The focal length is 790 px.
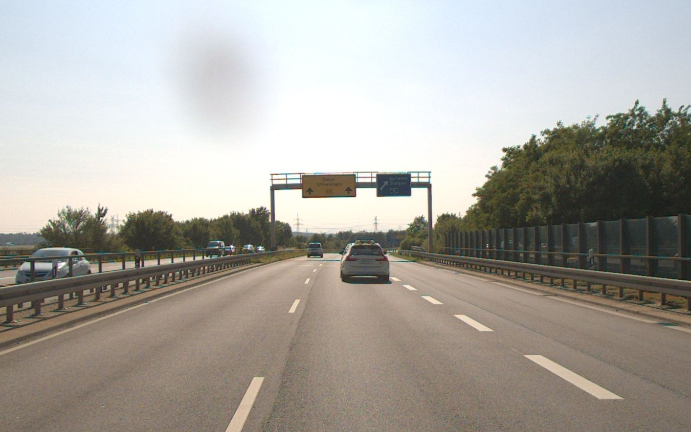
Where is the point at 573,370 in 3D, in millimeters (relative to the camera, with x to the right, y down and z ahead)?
(2764, 1779, 9463)

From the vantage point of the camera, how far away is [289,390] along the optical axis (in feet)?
27.1

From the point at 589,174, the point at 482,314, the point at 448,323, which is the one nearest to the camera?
the point at 448,323

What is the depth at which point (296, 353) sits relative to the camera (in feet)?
36.1

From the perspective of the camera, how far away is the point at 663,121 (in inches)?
2610

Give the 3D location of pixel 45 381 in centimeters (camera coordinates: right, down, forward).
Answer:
(-334, 176, 884)

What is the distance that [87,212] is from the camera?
77.8m

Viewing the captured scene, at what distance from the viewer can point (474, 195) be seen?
78.5 metres

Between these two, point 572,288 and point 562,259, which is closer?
point 572,288

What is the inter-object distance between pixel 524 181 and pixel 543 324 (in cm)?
5399

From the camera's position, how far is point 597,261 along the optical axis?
2570 centimetres

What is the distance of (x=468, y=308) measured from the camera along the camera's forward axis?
18.4 metres

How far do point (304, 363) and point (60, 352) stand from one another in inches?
141

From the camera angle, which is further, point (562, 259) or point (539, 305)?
point (562, 259)

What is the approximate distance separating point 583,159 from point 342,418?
55.8m

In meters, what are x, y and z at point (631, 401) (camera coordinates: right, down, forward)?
(2.77, 1.72, 7.56)

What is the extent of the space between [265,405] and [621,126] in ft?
220

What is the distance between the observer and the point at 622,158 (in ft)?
187

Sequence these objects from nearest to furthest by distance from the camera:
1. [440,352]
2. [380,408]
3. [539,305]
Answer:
[380,408]
[440,352]
[539,305]

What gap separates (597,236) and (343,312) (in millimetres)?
11415

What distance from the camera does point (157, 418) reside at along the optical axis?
22.9 ft

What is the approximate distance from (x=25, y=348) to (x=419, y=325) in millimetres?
6831

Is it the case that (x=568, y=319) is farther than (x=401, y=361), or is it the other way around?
(x=568, y=319)
